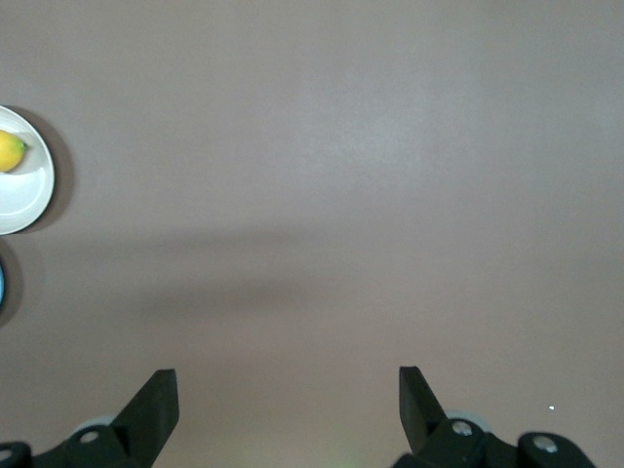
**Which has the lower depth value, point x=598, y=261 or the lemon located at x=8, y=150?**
The lemon located at x=8, y=150

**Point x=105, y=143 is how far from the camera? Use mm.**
575 mm

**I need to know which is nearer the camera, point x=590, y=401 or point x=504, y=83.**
Point x=504, y=83

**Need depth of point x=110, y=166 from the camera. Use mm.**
581 mm

